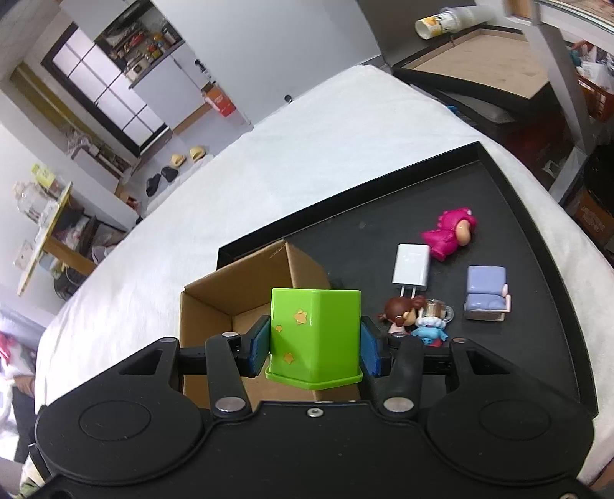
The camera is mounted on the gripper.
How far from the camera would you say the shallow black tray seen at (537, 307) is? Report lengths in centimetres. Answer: Roughly 23.3 centimetres from the viewpoint.
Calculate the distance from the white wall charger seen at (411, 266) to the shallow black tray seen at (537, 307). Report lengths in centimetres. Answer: 15.3 centimetres or so.
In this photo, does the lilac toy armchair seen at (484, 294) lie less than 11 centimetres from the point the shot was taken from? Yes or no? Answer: no
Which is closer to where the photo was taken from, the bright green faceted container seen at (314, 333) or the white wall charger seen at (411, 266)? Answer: The bright green faceted container is the nearer one.
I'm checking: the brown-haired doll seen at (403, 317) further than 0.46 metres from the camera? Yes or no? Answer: no
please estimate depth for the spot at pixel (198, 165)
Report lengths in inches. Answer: Its depth is about 70.8 inches.
